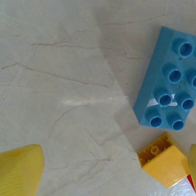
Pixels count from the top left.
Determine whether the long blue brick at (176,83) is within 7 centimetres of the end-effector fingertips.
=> Yep
